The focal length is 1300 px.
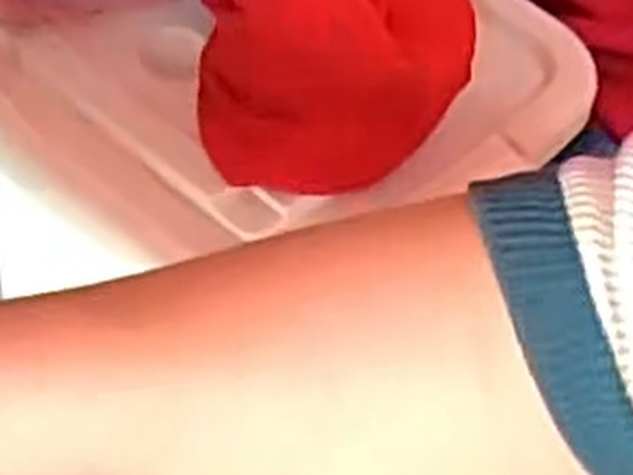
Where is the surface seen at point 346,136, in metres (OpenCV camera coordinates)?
(0.015, -0.053, 0.697)

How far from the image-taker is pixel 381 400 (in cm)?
33.3

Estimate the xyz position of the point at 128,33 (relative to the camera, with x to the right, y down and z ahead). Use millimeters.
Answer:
(-115, -124, 786)

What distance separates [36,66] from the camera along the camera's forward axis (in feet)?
2.461

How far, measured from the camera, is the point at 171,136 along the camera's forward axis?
0.743m

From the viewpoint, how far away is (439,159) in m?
0.758

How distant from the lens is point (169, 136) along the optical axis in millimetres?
743

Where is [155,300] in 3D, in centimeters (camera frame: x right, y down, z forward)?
(-4.2, 1.6, 33.7)

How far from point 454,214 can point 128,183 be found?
391 millimetres

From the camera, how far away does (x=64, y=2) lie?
77.5cm

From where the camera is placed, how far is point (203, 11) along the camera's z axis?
0.794m

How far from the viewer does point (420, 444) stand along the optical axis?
1.117 ft

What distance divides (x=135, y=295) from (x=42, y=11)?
0.474 meters

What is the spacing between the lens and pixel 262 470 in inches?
13.23
